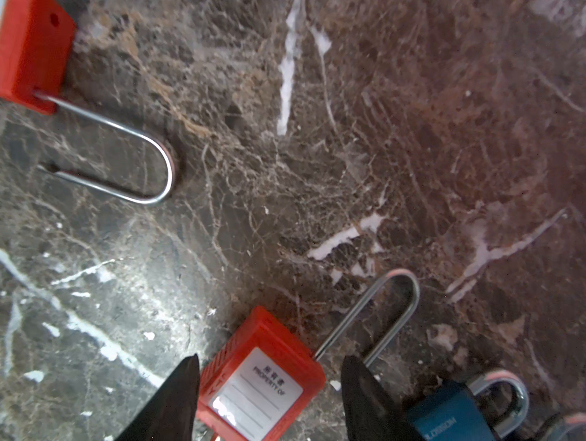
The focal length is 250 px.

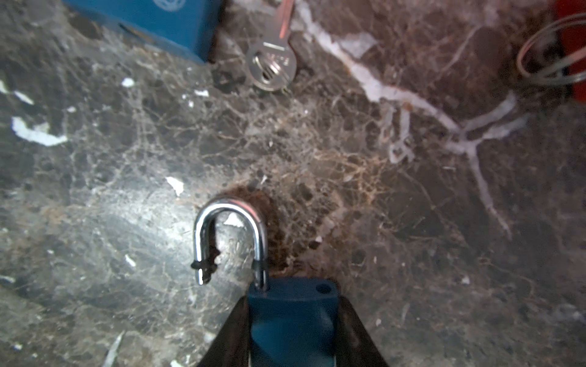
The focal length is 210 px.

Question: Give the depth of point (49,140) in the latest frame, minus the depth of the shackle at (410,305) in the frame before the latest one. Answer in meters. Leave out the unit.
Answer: -0.043

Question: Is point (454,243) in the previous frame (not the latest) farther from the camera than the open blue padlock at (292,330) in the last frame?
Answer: Yep.

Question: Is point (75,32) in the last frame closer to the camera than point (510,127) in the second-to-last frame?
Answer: Yep.

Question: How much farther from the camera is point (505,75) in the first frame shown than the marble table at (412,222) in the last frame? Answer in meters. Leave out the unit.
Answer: 0.036

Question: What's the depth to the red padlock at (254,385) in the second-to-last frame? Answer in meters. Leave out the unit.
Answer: 0.098

